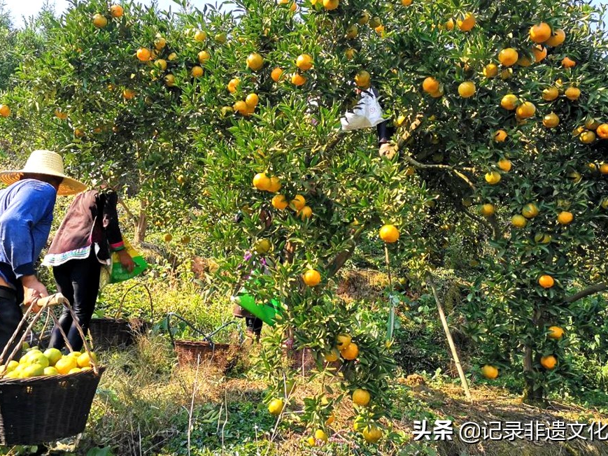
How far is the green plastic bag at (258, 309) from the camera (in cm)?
358.6
